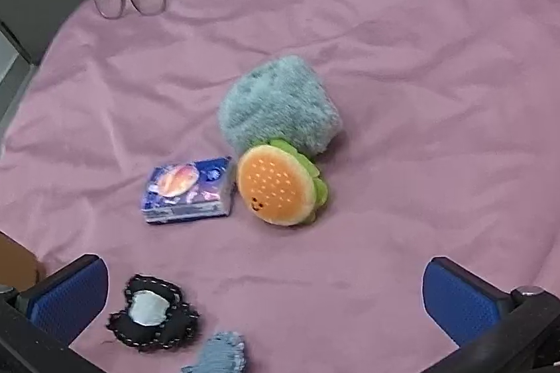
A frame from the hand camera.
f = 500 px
Does moving the small blue packet located at [181, 192] leftward, as the camera sees it, eat into the gap between it and the round orange plush burger?
A: yes
B: no
B: no
From the camera's view, which side of the round orange plush burger should you push, right or left, to slide it toward the small blue packet located at [181, 192]?
A: right
B: left
A: right
